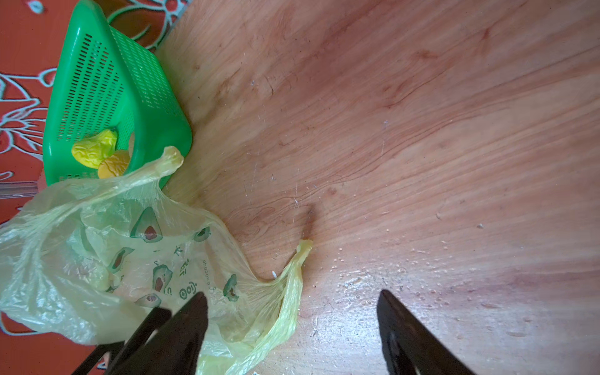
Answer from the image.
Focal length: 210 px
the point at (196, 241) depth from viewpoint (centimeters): 32.5
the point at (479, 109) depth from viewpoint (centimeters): 16.4
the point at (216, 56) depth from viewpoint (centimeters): 30.7
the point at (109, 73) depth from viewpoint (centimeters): 38.2
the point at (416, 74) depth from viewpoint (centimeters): 18.4
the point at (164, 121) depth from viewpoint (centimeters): 28.5
